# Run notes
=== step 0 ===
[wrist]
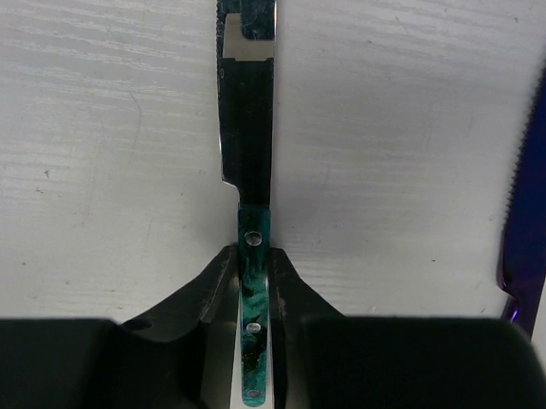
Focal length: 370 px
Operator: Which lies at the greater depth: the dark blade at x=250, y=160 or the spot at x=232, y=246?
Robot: spot at x=232, y=246
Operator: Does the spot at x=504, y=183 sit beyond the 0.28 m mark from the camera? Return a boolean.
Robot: false
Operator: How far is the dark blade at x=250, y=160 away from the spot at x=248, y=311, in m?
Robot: 0.06
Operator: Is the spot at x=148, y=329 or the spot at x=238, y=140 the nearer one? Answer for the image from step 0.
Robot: spot at x=148, y=329
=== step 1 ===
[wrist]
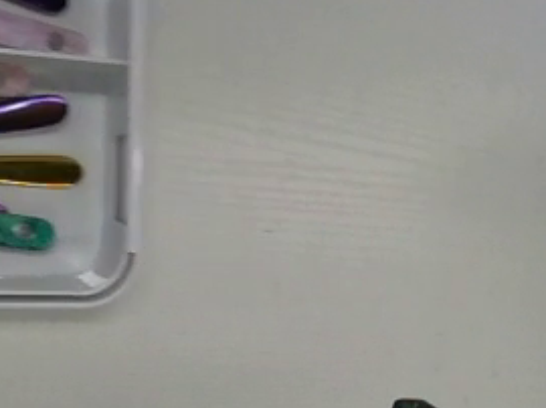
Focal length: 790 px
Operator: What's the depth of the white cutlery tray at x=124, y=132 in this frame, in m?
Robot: 0.30
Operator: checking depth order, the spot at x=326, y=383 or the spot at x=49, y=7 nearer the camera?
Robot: spot at x=49, y=7
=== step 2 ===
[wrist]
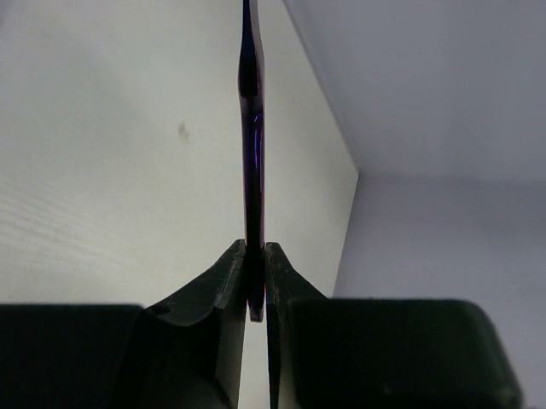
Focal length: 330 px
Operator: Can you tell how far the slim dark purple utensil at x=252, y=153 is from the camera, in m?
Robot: 0.10
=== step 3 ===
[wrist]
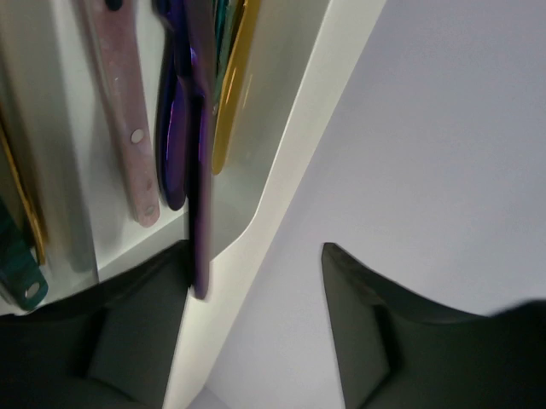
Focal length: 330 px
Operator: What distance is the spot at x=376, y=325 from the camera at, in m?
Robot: 0.08
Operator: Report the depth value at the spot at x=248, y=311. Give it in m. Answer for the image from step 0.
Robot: 0.14
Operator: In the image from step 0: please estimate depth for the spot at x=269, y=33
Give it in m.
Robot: 0.11
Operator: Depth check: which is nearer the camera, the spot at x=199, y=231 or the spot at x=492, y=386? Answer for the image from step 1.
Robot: spot at x=199, y=231
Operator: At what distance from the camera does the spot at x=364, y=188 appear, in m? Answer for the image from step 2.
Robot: 0.93
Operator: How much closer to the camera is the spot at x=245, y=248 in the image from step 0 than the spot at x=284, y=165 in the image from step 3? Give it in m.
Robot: 0.18
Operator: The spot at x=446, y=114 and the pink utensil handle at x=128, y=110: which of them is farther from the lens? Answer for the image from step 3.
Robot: spot at x=446, y=114
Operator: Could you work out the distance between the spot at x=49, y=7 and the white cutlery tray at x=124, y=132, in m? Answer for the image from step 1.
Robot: 0.05
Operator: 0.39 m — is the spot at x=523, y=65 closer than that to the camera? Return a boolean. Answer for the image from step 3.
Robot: true
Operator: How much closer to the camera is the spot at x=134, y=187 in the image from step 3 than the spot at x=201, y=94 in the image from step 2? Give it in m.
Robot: 0.19
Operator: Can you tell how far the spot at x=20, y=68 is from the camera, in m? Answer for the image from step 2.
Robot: 0.20
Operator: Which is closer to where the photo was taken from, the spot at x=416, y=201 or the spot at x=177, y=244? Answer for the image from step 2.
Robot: spot at x=177, y=244
